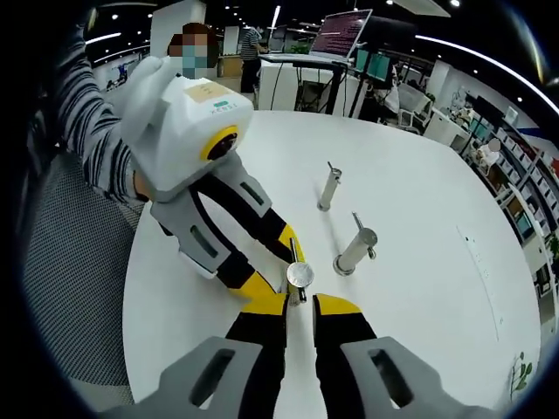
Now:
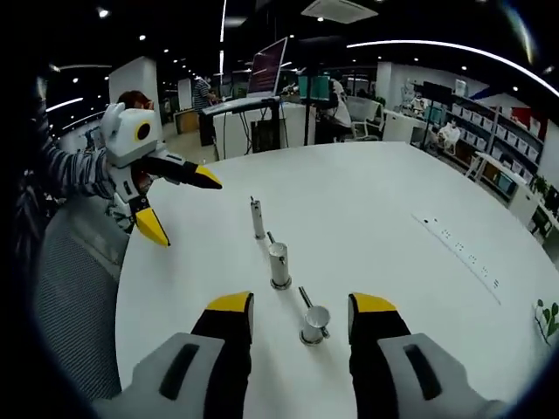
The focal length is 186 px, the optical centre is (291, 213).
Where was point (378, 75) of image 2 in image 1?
[433, 72]
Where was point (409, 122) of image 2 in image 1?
[453, 128]
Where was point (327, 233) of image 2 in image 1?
[389, 222]
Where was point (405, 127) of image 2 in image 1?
[449, 132]
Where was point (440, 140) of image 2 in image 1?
[478, 157]
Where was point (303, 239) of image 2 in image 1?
[367, 222]
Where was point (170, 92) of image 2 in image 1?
[216, 36]
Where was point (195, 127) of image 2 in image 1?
[237, 73]
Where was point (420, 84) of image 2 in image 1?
[473, 96]
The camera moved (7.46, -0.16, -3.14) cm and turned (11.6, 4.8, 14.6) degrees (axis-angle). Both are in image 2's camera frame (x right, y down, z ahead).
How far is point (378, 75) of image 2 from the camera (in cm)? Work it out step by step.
In image 1: (433, 72)
Lens distortion: too large to triangulate
Depth ≈ 398.5 cm
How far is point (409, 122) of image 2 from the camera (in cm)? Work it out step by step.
In image 1: (453, 128)
Lens distortion: too large to triangulate
Depth ≈ 244.7 cm
